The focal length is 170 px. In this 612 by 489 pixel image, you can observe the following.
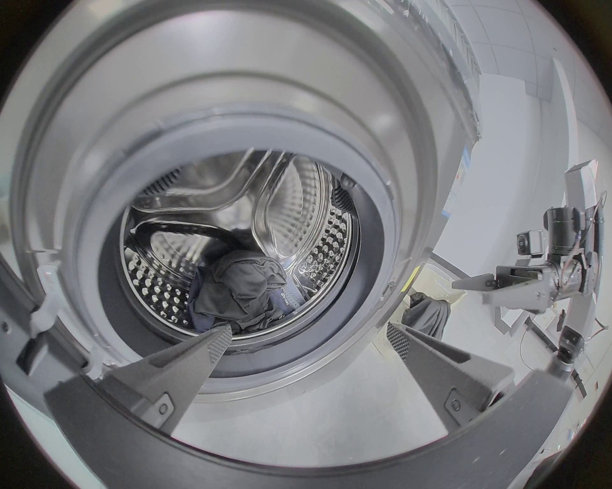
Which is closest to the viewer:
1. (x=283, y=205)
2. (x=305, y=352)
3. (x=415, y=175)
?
(x=415, y=175)

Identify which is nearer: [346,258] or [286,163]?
[346,258]

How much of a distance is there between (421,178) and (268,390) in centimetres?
40.6

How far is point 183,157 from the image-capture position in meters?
0.06

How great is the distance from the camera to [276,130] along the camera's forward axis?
69 millimetres

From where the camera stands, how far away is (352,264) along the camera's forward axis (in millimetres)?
249

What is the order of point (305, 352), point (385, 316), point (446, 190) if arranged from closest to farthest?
1. point (446, 190)
2. point (305, 352)
3. point (385, 316)

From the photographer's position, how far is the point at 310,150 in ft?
0.27

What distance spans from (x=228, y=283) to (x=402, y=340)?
0.30 meters

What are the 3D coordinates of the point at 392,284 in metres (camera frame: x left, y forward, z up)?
(-0.138, 0.242, -0.066)

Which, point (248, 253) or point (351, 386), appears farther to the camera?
point (351, 386)

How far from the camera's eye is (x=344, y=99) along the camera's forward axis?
0.08 meters

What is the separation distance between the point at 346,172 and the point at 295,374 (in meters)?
0.33

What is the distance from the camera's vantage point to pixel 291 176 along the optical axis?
1.307ft

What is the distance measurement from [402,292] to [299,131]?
0.31m

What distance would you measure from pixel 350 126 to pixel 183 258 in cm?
43.1

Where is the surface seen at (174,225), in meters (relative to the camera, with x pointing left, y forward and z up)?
(0.296, 0.311, 0.040)

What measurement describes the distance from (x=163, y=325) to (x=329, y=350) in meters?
0.26

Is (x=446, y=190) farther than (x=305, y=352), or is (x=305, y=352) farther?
(x=305, y=352)

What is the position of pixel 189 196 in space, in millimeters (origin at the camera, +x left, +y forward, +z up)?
(241, 294, 97)

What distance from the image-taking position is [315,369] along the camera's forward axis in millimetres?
281

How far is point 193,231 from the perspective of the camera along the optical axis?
0.34 metres

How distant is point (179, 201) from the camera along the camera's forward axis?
0.29m
